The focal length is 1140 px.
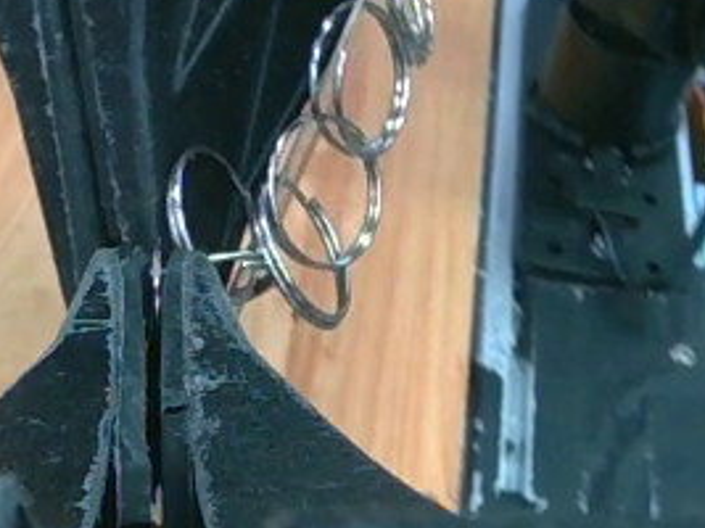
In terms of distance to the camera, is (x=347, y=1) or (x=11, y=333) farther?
(x=11, y=333)

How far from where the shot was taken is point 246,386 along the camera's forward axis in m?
0.100

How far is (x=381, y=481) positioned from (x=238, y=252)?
0.089 meters

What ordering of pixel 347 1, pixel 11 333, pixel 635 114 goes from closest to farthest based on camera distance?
pixel 347 1
pixel 11 333
pixel 635 114

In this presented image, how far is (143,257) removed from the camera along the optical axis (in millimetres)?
139

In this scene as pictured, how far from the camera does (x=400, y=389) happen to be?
0.452 metres

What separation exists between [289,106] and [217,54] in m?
0.017

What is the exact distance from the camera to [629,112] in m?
0.521

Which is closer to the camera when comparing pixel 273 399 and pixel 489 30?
pixel 273 399

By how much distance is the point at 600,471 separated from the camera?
44.0cm

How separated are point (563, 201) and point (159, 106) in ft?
1.253

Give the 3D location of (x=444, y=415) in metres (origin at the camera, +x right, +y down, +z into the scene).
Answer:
(0.032, 0.056, 0.447)

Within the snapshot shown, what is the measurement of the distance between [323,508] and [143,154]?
8.5 centimetres

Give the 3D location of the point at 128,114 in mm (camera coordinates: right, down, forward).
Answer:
(-30, -20, 149)

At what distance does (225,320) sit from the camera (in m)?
0.118

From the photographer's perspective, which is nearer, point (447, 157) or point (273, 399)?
point (273, 399)

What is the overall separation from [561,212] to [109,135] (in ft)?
1.253

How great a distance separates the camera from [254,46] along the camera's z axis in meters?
0.178

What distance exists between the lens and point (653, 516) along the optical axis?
431 millimetres

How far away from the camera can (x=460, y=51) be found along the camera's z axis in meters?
0.589

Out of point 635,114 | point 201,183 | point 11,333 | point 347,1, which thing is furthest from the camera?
point 635,114

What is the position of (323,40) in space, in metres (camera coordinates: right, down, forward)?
(-0.005, -0.036, 0.184)

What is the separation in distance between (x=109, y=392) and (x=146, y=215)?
0.196 ft
